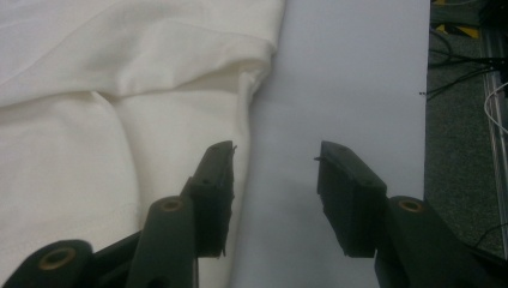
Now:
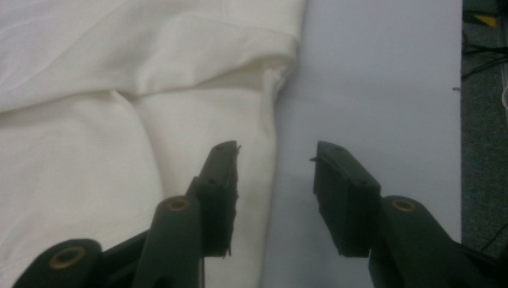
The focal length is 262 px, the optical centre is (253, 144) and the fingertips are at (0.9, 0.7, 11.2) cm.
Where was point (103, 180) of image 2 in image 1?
[81, 178]
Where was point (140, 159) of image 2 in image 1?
[118, 157]
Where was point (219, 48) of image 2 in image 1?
[199, 52]
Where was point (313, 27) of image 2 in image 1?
[288, 33]
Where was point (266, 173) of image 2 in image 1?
[240, 173]
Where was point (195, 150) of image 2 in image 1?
[172, 150]
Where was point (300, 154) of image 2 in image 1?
[274, 154]
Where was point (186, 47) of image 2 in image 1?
[167, 51]
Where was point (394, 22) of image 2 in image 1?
[366, 29]
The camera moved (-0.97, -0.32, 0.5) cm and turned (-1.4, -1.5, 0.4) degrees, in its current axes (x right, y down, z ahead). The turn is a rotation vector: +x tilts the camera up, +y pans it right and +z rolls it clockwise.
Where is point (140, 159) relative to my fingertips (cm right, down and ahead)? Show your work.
Match in image 1: (118, 157)
Lens distortion: small, but the point shifts too little to triangulate reliably
Depth by eye ≈ 13.3 cm
Right of the camera = (x − centre x) × depth / focal length = (140 − 253) × 13.3 / 262 = -5.7 cm
Down from the camera = (y − centre y) × depth / focal length = (159 − 144) × 13.3 / 262 = 0.8 cm
From the fingertips = (right, down, depth) − fingertips = (-5.7, 0.8, 13.3) − (0.9, 0.7, 11.2) = (-6.6, 0.1, 2.1) cm
Would the fingertips close on that exact spot? no
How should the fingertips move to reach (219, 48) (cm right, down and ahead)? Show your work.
Match in image 1: (199, 52)
Lens distortion: small
With the camera's turn undone = (199, 52) rotated by (1.4, 1.5, -0.4) degrees = (205, 46)
Parallax in x = 205 − 219 = -14 px
Pixels from centre = 205 − 253 = -48 px
Depth = (focal length × move right − pixels from centre × move ahead) / parallax = (262 × (-0.97) − (-48) × 0.5) / (-14) = (-254.14 − (-24)) / (-14) = -230.14 / (-14) = 16.4 cm
Right of the camera = (x − centre x) × depth / focal length = (219 − 253) × 16.4 / 262 = -2.1 cm
Down from the camera = (y − centre y) × depth / focal length = (48 − 144) × 16.4 / 262 = -6.0 cm
From the fingertips = (right, down, depth) − fingertips = (-2.1, -6.0, 16.4) − (0.9, 0.7, 11.2) = (-3.0, -6.7, 5.2) cm
Would the fingertips close on that exact spot? no
